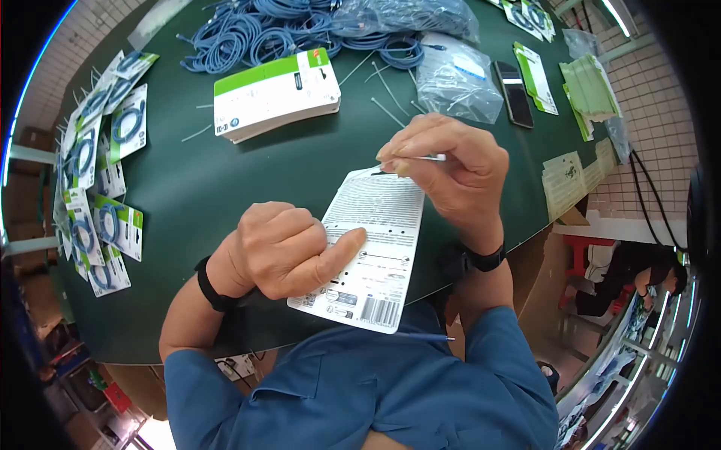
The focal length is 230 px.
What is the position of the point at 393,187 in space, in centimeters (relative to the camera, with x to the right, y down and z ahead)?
(4.0, -3.5, 23.0)

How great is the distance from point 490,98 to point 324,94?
266mm

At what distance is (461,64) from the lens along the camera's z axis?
294mm

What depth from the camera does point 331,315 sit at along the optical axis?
165 millimetres

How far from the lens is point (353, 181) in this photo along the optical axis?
26.3 cm

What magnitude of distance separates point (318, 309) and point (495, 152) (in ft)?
0.590

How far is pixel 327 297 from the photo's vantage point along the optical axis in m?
0.174

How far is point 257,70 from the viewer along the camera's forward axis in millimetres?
269

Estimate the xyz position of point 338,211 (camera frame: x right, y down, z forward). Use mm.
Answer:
(-14, -11, 232)

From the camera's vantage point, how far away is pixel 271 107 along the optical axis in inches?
10.75

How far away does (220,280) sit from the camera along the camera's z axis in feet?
0.716

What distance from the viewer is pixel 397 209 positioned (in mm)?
207

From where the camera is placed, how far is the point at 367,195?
232mm

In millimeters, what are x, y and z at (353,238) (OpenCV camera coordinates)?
(0, 13, 185)

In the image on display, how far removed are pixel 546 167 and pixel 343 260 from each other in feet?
1.635

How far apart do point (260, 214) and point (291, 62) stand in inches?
9.82
